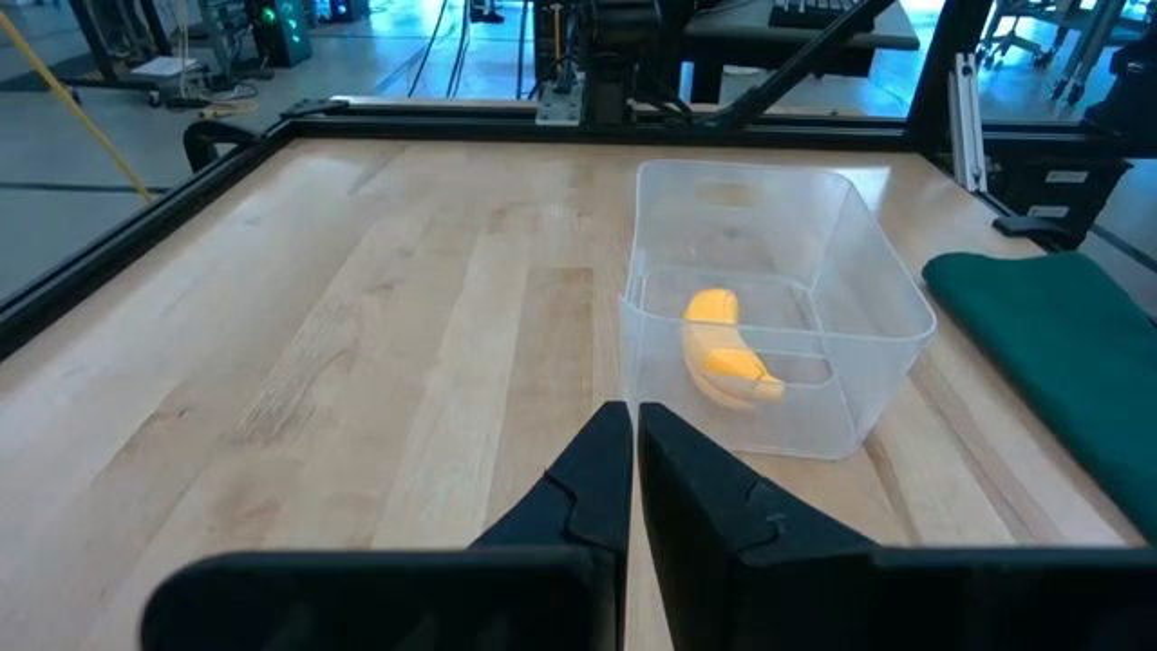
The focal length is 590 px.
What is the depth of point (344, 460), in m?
0.28
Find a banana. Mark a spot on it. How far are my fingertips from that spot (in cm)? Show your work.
Where the fingertips would meet: at (637, 433), depth ≈ 11.0 cm
Banana: at (729, 373), depth ≈ 27.3 cm
Ahead = object depth − fingertip depth = 27.3 − 11.0 = 16.3 cm
Right of the fingertips ≈ 5.8 cm
Down from the fingertips ≈ 0.1 cm
Straight-line distance = √(ahead² + right² + down²) = √(16.3² + 5.8² + 0.1²) = 17.3 cm
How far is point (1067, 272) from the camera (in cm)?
39.8
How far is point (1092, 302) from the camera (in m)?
0.38
